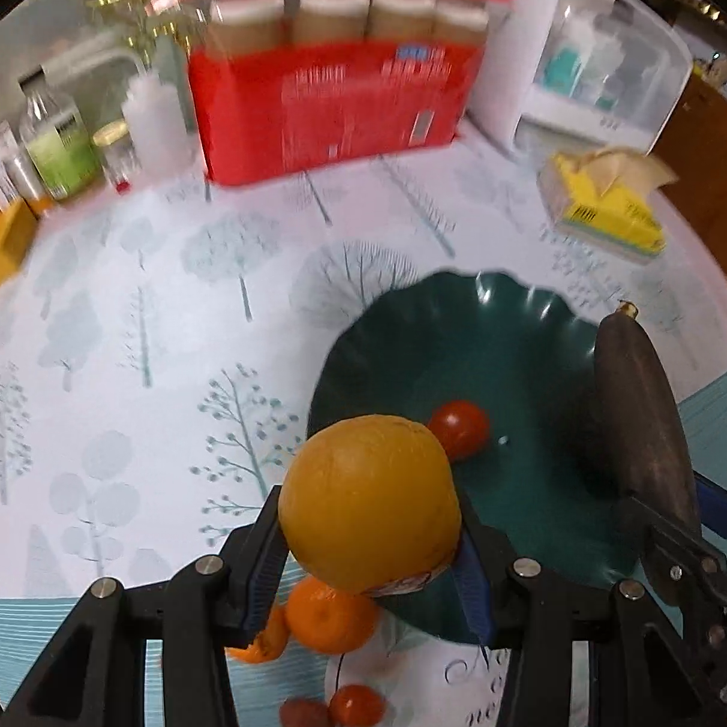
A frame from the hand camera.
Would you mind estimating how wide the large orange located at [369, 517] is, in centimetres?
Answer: Approximately 4.6 centimetres
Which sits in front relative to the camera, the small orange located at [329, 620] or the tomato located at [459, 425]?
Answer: The small orange
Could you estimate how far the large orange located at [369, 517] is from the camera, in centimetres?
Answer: Approximately 8.2 centimetres
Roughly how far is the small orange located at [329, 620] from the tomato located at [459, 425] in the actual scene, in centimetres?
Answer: Approximately 12.0 centimetres
